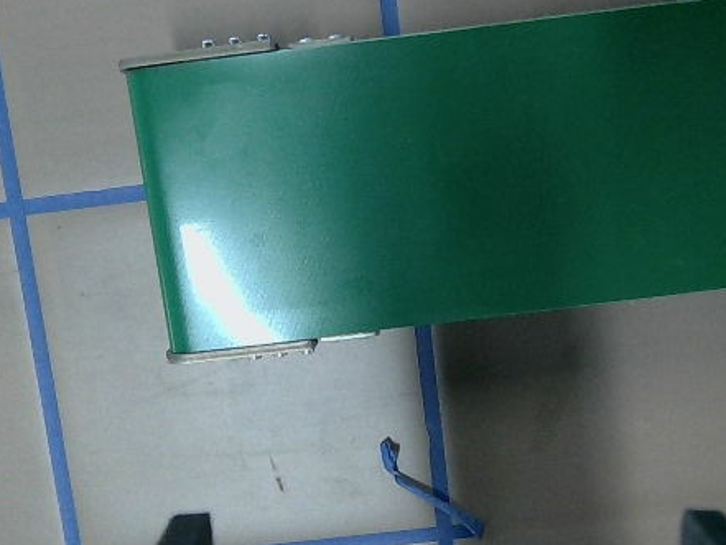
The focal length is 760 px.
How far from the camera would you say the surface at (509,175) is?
38.7 centimetres.
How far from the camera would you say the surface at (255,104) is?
38.8 centimetres.
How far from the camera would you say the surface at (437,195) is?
39.0 centimetres.
